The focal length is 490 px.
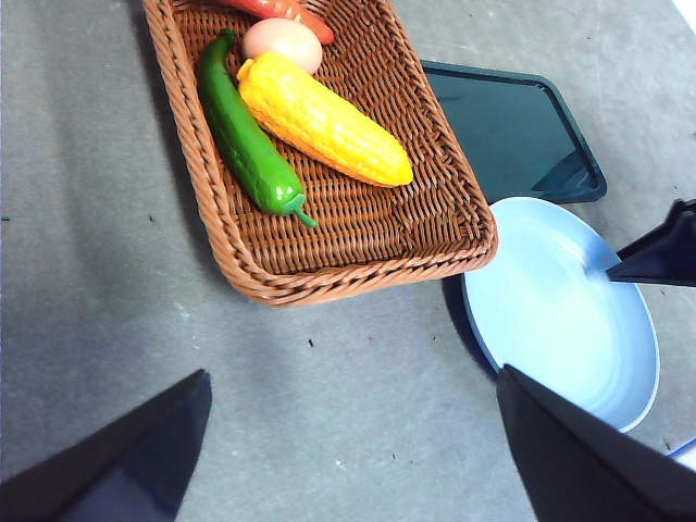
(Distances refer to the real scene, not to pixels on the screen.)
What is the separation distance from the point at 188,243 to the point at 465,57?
38.5 cm

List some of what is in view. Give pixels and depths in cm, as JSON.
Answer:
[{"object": "long green vegetable", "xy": [246, 132], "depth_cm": 30.9}, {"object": "plate", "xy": [555, 306], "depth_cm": 42.2}, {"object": "yellow-orange corn", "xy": [323, 120], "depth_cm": 32.8}, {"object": "flat black tray", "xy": [507, 120], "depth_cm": 51.5}, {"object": "brown wicker basket", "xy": [326, 285], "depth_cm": 26.3}]

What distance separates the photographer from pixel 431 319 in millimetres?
363

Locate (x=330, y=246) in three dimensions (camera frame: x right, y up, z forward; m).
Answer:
(-0.018, 0.011, 0.342)

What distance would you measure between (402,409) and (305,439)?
7.0 cm

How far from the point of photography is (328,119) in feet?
1.08

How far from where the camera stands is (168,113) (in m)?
0.34

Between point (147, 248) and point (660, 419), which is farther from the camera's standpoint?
point (660, 419)

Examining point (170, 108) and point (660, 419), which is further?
point (660, 419)

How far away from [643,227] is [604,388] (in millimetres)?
232

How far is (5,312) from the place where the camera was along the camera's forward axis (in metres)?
0.25

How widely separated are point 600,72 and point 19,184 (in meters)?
0.68

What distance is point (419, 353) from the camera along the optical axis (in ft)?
1.13

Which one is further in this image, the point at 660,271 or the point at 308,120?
the point at 660,271

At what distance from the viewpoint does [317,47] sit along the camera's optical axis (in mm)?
365

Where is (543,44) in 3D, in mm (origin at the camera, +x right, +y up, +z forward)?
(238, 277, 631)

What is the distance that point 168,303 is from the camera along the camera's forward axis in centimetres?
28.5

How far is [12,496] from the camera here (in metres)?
0.07
